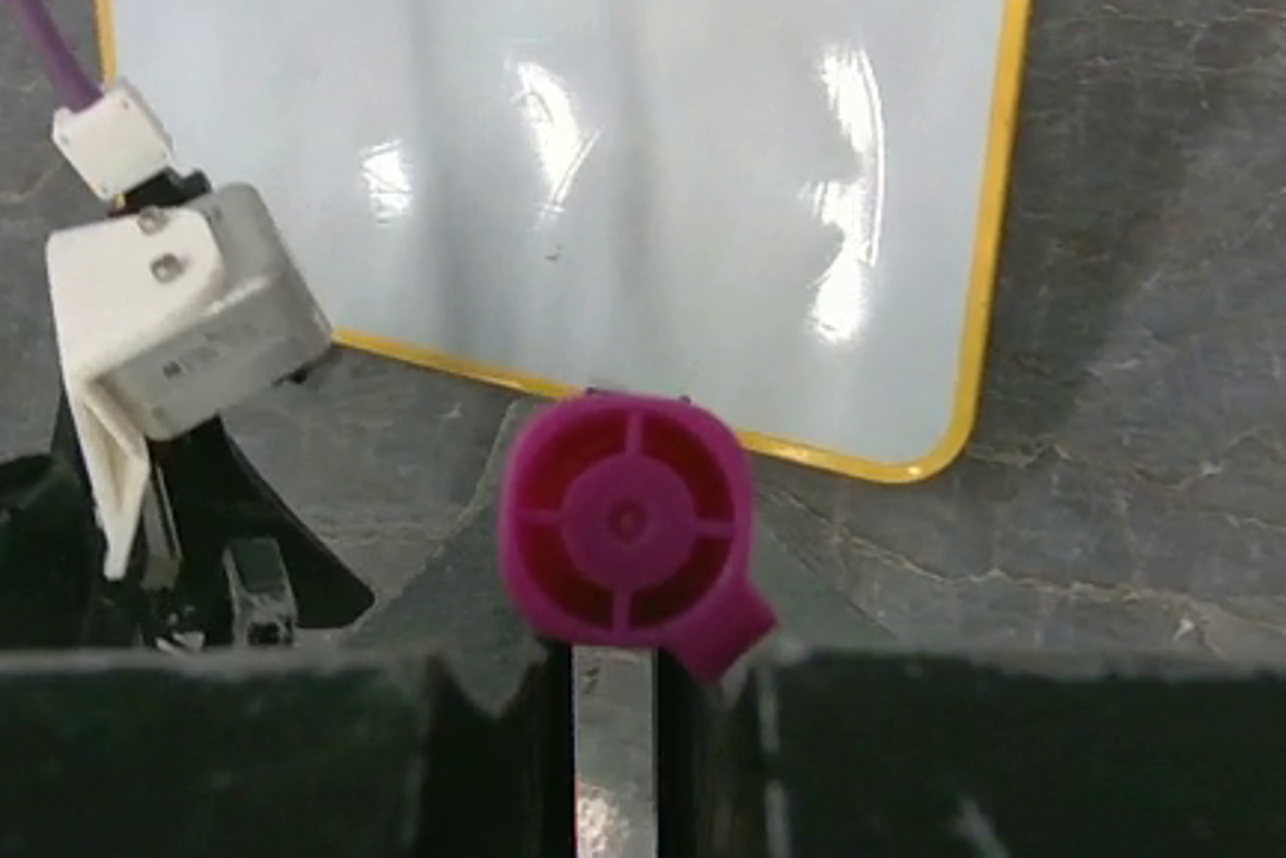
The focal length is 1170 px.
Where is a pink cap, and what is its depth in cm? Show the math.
Pixel: (629, 490)
Opposite edges: (502, 518), (748, 545)
Apparent size = √((748 − 502)² + (545 − 518)²) = 247 px
Physical size ≈ 1.5 cm
Distance = focal length × physical size ÷ apparent size = 1170 × 1.5 ÷ 247 = 7.1 cm
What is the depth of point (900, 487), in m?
0.370
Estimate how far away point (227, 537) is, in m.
0.317
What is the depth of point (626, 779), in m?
0.374
